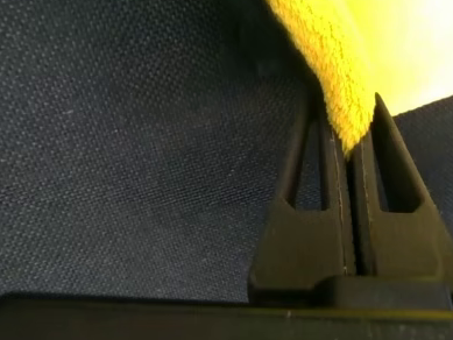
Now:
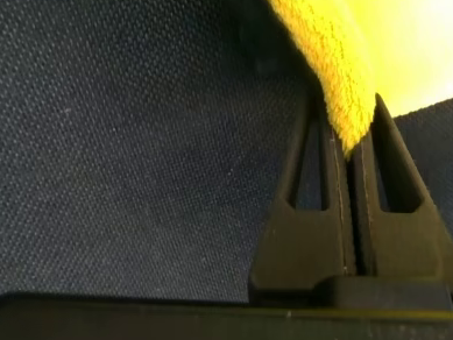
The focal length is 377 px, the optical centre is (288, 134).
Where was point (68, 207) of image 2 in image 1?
[70, 208]
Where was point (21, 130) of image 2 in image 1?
[24, 132]
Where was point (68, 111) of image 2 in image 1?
[70, 112]
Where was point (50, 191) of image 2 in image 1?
[52, 192]
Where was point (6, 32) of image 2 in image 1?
[9, 34]
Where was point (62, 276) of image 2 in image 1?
[64, 276]
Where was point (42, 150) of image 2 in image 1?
[45, 152]
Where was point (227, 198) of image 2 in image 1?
[228, 199]
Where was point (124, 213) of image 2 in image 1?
[125, 214]
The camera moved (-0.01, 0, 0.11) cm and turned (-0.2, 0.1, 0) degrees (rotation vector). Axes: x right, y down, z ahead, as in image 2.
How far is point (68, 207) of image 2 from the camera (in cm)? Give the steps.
In image 1: (70, 208)
Lens distortion: small
Corrected for the turn = (70, 208) rotated by (0.2, -0.1, 0) degrees = (69, 207)
Shift in x = 69 - 68 = 1 px, too small to triangulate
Depth ≈ 12.2 cm
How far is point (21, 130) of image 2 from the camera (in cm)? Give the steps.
In image 1: (24, 132)
Lens distortion: small
Corrected for the turn = (24, 132) rotated by (0.2, -0.1, 0) degrees = (23, 131)
Shift in x = 23 - 21 = 2 px, too small to triangulate
Depth ≈ 10.9 cm
